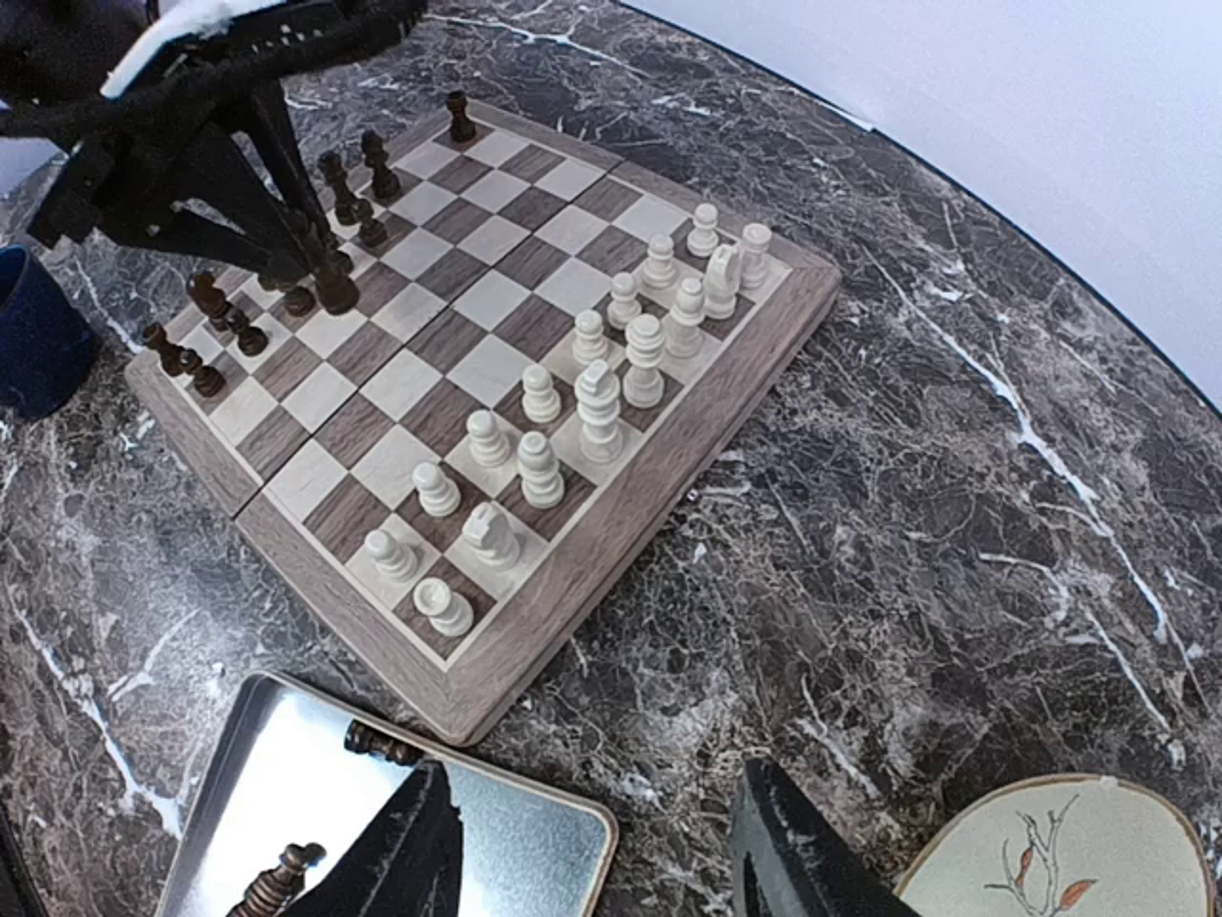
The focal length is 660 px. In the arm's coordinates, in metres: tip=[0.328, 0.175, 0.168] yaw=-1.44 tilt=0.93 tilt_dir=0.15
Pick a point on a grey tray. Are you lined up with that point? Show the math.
Grey tray: pixel (281, 784)
Where the gripper would land if it went straight down: (604, 785)
Error right in the image ≈ -0.136 m
Error up in the image ≈ -0.010 m
Image right, in the arm's axes = (cos(yaw), sin(yaw)) = (cos(-1.44), sin(-1.44)) = (0.130, -0.991)
Image up, in the arm's axes = (-sin(yaw), cos(yaw)) = (0.991, 0.130)
Move = error right × image right + error up × image up = -0.136 × (0.130, -0.991) + (-0.010) × (0.991, 0.130) = (-0.028, 0.133) m
New position = tip + move = (0.328, 0.175) + (-0.028, 0.133) = (0.300, 0.308) m
Length of the move = √((-0.028)² + 0.133²) = 0.136 m
Lined up (within 0.02 m)? 0.136 ≥ 0.02, so no
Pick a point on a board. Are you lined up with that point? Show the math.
Board: pixel (516, 224)
Where the gripper would land if it went straight down: (604, 785)
Error right in the image ≈ -0.045 m
Error up in the image ≈ 0.271 m
Image right, in the arm's axes = (cos(yaw), sin(yaw)) = (cos(-1.44), sin(-1.44)) = (0.130, -0.991)
Image up, in the arm's axes = (-sin(yaw), cos(yaw)) = (0.991, 0.130)
Move = error right × image right + error up × image up = -0.045 × (0.130, -0.991) + 0.271 × (0.991, 0.130) = (0.263, 0.080) m
New position = tip + move = (0.328, 0.175) + (0.263, 0.080) = (0.591, 0.255) m
Length of the move = √(0.263² + 0.080²) = 0.275 m
Lined up (within 0.02 m)? 0.275 ≥ 0.02, so no
